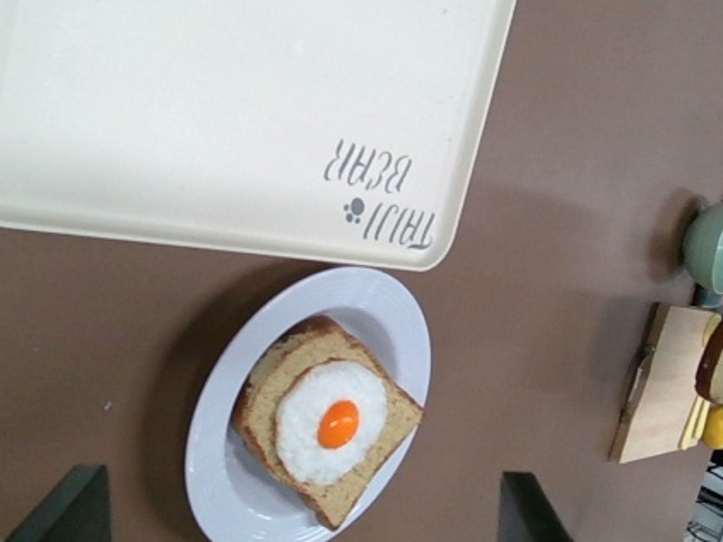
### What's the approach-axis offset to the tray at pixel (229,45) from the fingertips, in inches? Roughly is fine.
9 inches

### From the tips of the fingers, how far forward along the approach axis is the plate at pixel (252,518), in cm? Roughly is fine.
28 centimetres

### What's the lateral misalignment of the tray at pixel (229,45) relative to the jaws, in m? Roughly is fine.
left by 0.06 metres

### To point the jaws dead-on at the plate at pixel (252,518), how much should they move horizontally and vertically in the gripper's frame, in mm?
left by 55 millimetres, down by 144 millimetres

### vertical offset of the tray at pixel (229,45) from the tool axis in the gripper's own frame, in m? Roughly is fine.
up by 0.16 metres

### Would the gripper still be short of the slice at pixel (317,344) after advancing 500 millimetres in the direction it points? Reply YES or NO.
NO

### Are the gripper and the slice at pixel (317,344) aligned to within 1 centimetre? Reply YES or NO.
NO

